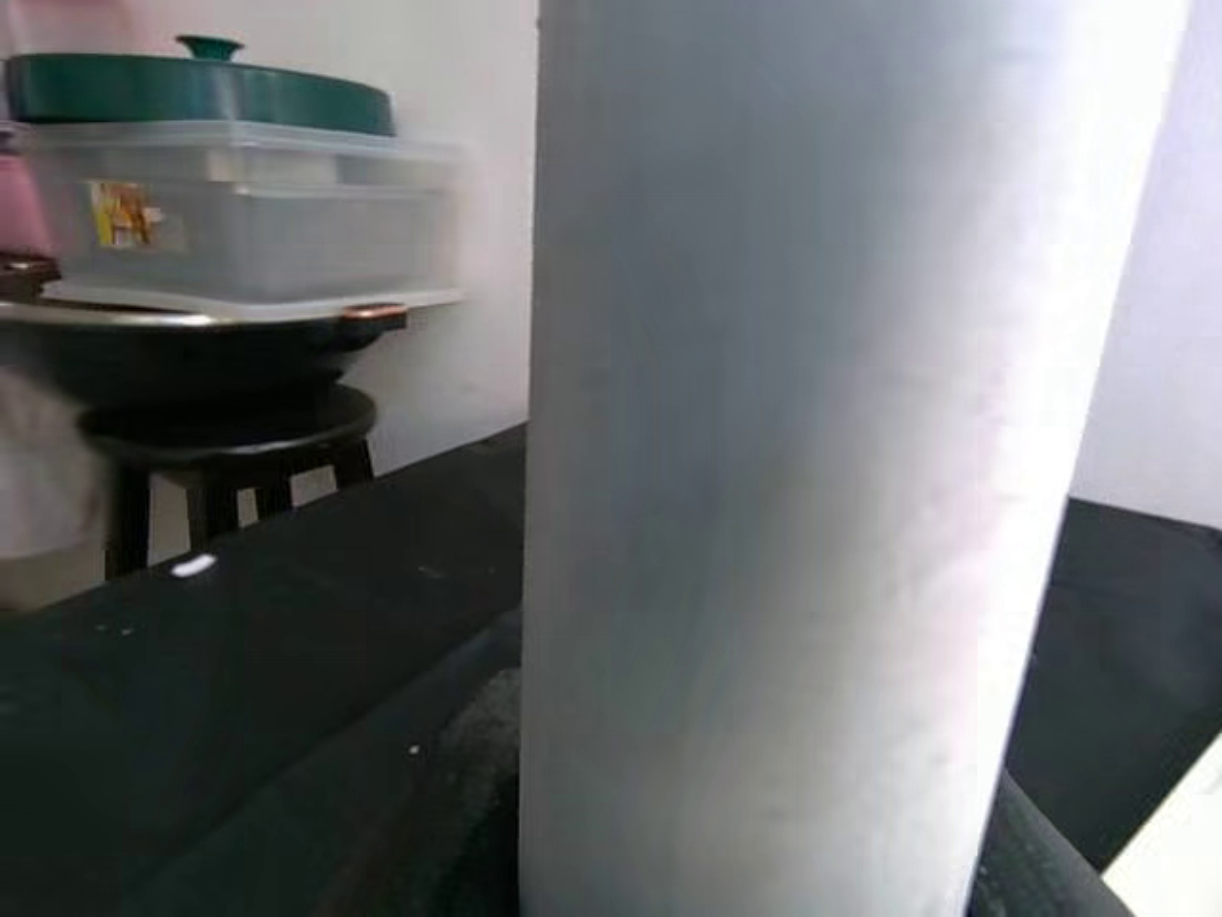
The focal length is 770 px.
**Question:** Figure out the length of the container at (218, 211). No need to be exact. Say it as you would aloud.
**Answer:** Three hundred eighty-seven millimetres.

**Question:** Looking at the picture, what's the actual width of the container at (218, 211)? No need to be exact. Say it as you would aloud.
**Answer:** One hundred forty-six millimetres.

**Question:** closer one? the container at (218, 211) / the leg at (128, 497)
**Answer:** The container.

